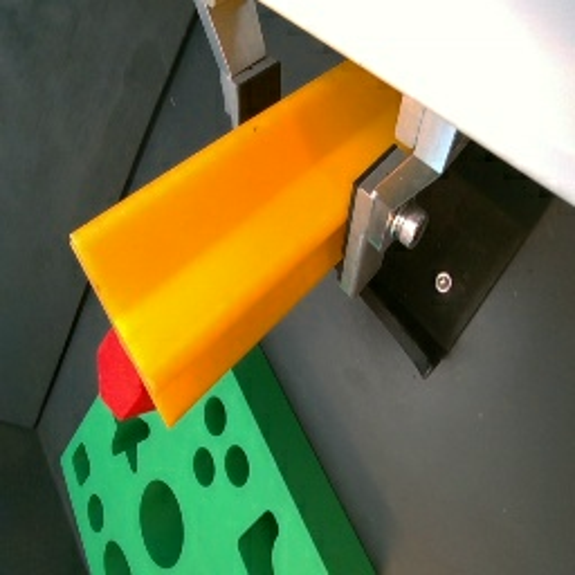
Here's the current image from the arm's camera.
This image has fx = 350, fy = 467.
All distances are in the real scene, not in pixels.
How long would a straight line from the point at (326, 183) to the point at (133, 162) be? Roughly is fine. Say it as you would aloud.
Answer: thirty-three centimetres
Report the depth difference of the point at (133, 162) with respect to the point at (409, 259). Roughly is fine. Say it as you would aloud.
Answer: sixteen centimetres
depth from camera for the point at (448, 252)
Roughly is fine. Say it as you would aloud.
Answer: twenty-two centimetres
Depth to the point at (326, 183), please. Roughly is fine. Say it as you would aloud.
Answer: thirteen centimetres
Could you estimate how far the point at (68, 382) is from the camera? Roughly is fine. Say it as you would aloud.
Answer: forty-five centimetres
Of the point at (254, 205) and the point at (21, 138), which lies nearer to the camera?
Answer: the point at (254, 205)
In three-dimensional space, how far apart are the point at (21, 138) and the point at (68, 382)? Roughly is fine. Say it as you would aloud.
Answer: twenty-three centimetres
